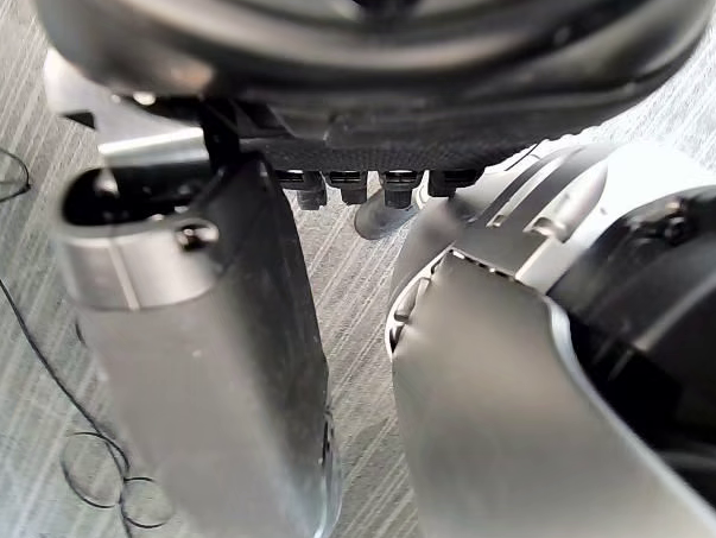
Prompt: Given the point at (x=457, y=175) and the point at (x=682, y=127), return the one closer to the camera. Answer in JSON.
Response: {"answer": "point at (x=457, y=175)"}

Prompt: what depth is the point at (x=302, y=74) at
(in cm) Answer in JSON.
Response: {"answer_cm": 4.4}

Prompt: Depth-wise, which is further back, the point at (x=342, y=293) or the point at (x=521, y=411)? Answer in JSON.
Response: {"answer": "point at (x=342, y=293)"}

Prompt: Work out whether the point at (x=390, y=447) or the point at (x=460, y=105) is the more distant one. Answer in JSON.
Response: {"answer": "point at (x=390, y=447)"}

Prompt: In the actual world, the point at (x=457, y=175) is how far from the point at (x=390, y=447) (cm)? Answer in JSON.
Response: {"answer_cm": 74.0}

